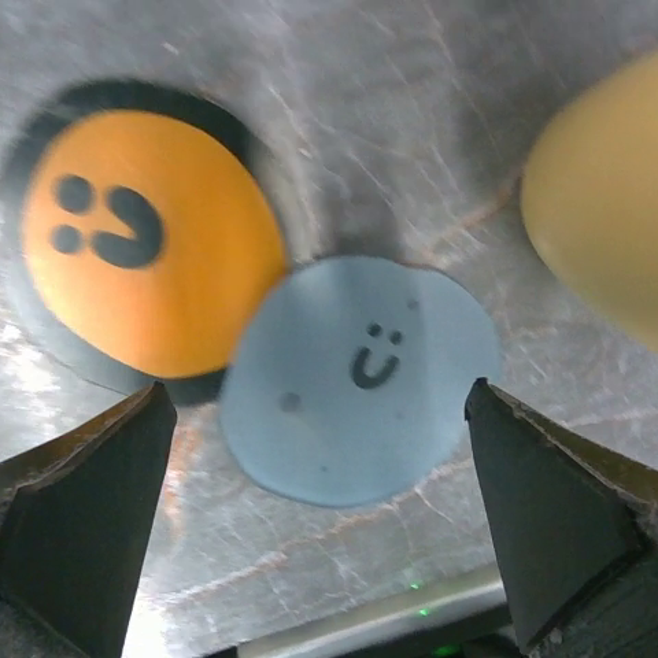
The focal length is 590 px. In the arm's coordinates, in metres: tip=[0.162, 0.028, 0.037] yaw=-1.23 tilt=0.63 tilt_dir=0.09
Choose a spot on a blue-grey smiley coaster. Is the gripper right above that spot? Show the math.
Blue-grey smiley coaster: pixel (366, 348)
Going straight down, the gripper lands at: (302, 357)
Error right in the image: about 0.020 m
Error up in the image: about 0.002 m
Image right, in the arm's axes = (cos(yaw), sin(yaw)) = (cos(-1.23), sin(-1.23)) = (0.334, -0.942)
Image up, in the arm's axes = (-sin(yaw), cos(yaw)) = (0.942, 0.334)
Move = error right * image right + error up * image up = 0.020 * (0.334, -0.942) + 0.002 * (0.942, 0.334) = (0.009, -0.018) m
Target = tip + move = (0.162, 0.028) + (0.009, -0.018) = (0.171, 0.010) m
Distance to move = sqrt(0.009^2 + (-0.018)^2) = 0.02012 m
Lined up (within 0.02 m)? 0.02012 >= 0.02, so no
